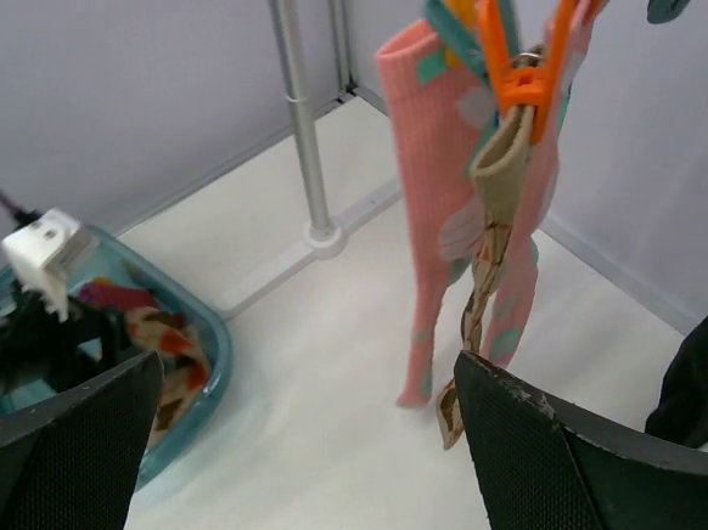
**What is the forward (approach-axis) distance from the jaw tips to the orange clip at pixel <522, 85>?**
Roughly 8.8 cm ahead of the tips.

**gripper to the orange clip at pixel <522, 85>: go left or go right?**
Right for the orange clip at pixel <522, 85>.

